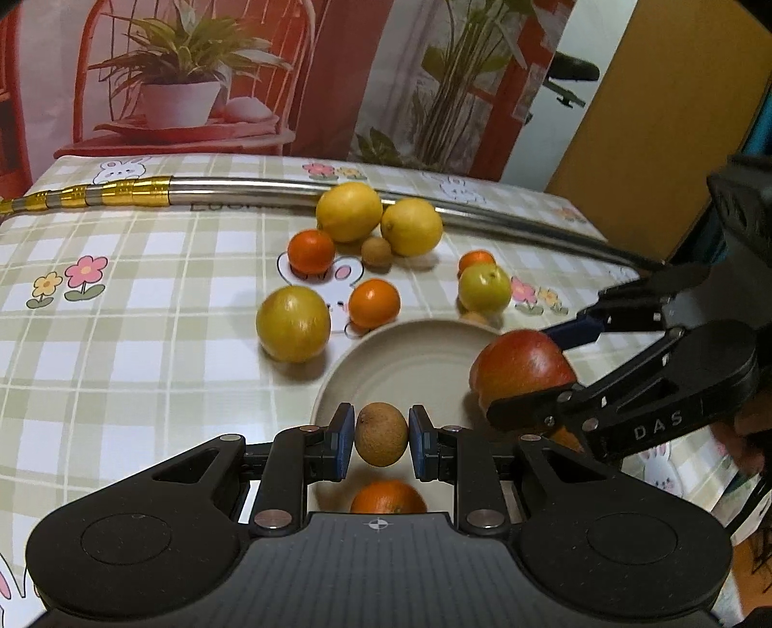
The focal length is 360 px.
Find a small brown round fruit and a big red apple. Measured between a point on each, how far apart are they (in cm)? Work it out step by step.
Small brown round fruit: at (381, 426), depth: about 15.1 cm
Big red apple: at (521, 363), depth: about 18.7 cm
Offset in the image plane: about 8.0 cm
Depth offset = 18.7 - 15.1 = 3.6 cm
Straight-line distance = sqrt(offset in the image plane^2 + depth offset^2) = sqrt(8.0^2 + 3.6^2) = 8.8 cm
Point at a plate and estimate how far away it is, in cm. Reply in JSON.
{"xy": [403, 365], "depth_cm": 24.1}
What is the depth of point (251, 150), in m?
0.575
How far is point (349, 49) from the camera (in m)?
0.484
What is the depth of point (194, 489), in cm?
6.6
